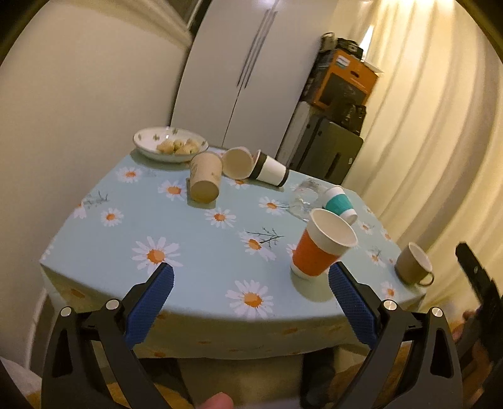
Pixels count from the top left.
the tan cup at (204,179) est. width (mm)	55
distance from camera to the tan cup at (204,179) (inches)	12
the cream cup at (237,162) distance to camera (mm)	436
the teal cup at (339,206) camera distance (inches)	17
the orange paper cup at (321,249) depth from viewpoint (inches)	9
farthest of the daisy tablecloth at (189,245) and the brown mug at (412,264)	brown mug
